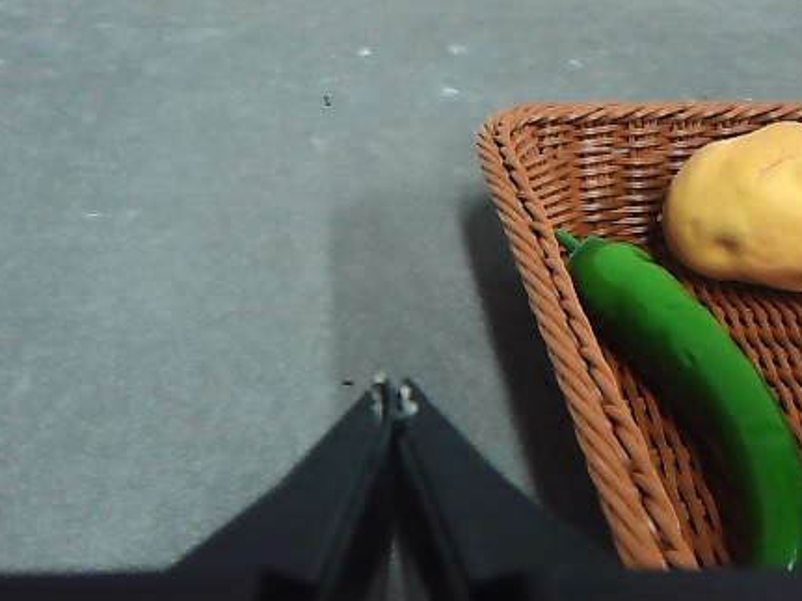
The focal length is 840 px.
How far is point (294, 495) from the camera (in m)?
0.09
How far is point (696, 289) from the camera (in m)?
0.33
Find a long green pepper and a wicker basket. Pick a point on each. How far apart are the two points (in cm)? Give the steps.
Long green pepper: at (695, 376), depth: about 25.7 cm
Wicker basket: at (527, 190), depth: about 29.6 cm
Gap in the image plane: about 7.4 cm
Depth gap = 29.6 - 25.7 = 3.9 cm
Straight-line distance = sqrt(gap in the image plane^2 + depth gap^2) = sqrt(7.4^2 + 3.9^2) = 8.4 cm
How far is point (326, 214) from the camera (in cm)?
40.1
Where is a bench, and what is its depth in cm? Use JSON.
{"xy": [120, 216], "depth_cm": 39.2}
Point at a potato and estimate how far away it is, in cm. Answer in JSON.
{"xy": [793, 205], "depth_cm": 30.0}
